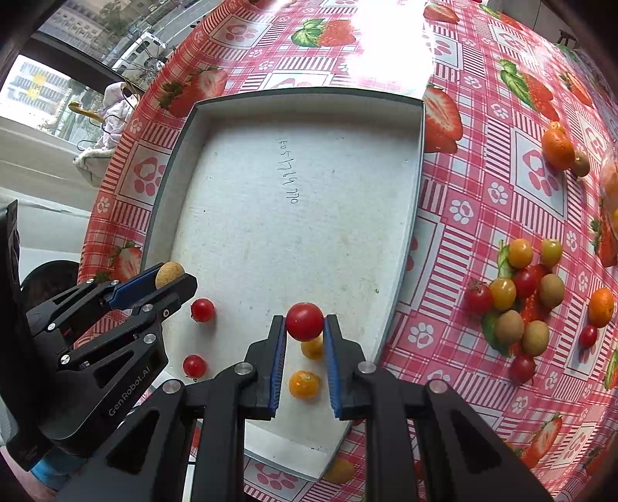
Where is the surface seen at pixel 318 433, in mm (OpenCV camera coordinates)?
(12, 138, 158)

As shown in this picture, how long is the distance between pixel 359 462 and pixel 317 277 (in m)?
0.17

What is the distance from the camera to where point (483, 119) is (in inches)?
5.18

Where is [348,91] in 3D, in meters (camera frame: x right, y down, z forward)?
(0.031, -0.121, 0.133)

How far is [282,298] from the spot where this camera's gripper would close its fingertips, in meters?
0.05

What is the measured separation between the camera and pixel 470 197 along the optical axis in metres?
0.14

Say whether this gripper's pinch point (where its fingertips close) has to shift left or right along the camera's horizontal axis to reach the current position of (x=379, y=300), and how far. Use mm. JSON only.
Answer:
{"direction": "right", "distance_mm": 50}

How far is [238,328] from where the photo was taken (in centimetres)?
18.0

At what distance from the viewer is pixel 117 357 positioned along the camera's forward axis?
0.08 meters

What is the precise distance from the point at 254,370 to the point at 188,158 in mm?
209

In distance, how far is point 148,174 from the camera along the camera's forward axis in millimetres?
211

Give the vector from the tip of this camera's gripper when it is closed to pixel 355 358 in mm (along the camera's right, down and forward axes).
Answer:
(19, 0, -44)

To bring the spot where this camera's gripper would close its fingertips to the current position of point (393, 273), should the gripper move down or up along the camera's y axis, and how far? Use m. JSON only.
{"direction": "up", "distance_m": 0.030}

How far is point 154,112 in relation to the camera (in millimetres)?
189

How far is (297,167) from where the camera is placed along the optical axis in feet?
0.56

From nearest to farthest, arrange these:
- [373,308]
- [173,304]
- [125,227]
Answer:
1. [173,304]
2. [373,308]
3. [125,227]

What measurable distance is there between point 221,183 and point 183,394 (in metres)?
0.18

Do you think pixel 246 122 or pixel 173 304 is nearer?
pixel 173 304

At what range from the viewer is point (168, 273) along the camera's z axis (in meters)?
0.15

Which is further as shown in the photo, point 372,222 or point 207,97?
point 207,97

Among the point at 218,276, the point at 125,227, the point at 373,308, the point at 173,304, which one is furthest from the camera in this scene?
the point at 125,227

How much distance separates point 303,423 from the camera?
0.16 metres

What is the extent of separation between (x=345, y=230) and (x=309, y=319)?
0.239 feet

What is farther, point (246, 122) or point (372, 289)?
point (246, 122)

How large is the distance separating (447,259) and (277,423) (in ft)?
0.61

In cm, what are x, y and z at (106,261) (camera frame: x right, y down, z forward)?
(-22.6, -0.3, 20.2)

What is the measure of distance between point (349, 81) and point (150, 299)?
0.24 meters
